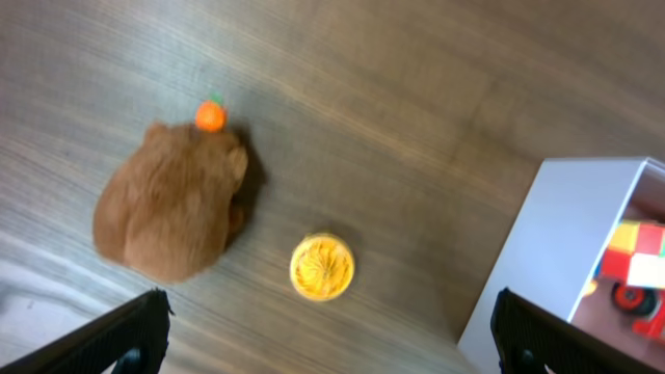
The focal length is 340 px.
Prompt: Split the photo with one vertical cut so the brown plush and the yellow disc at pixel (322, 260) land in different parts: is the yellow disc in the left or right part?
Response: right

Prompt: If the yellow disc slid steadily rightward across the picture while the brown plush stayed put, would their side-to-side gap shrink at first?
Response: no

